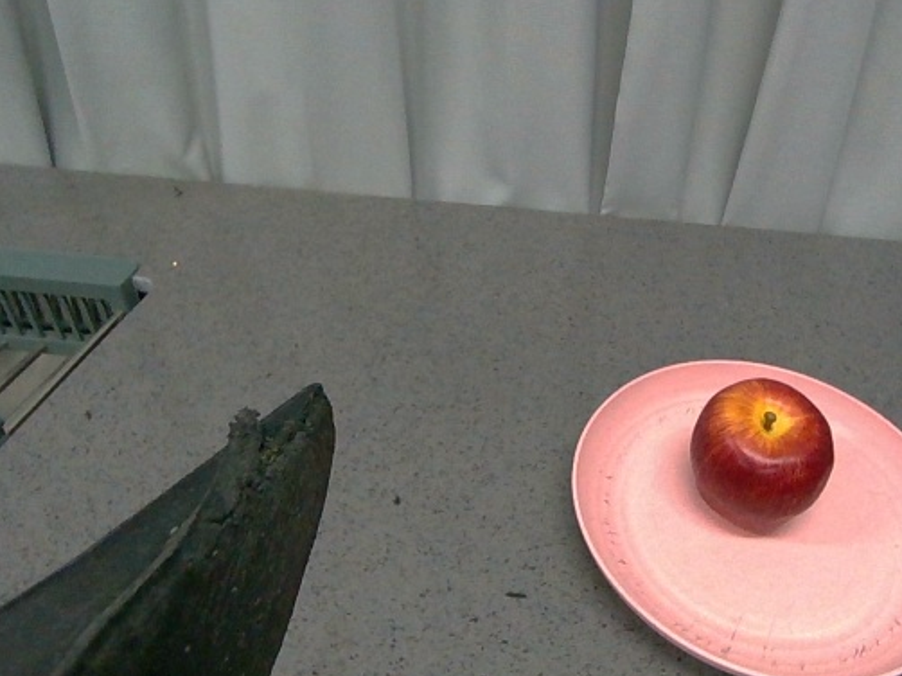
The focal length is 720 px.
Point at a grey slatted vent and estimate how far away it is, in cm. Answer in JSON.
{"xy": [51, 304], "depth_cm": 60.7}
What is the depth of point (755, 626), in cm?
37.2
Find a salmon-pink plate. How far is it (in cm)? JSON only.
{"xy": [838, 601], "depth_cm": 38.6}
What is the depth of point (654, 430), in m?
0.477
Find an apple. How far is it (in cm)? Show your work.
Pixel: (762, 439)
Edges: (719, 514), (801, 392)
Span in the image = √((801 − 719)² + (514 − 392)²) = 147 px
True span ≈ 8.5 cm
Distance = focal length × true span / span in the image = 720 × 8.5 / 147 = 41.6 cm
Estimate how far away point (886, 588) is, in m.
0.393
